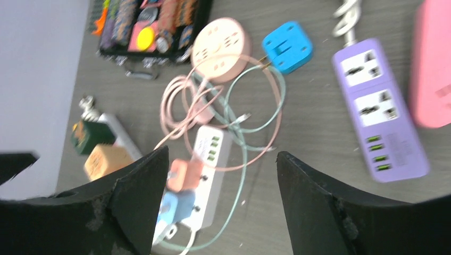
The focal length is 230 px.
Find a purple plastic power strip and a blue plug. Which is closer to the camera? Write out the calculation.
Purple plastic power strip: pixel (390, 144), depth: about 23.9 cm
Blue plug: pixel (287, 44), depth: about 32.5 cm
Compare the depths: 23.9 < 32.5
Answer: purple plastic power strip
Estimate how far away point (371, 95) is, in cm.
25.3
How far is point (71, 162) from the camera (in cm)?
62.0
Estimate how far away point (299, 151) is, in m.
0.316
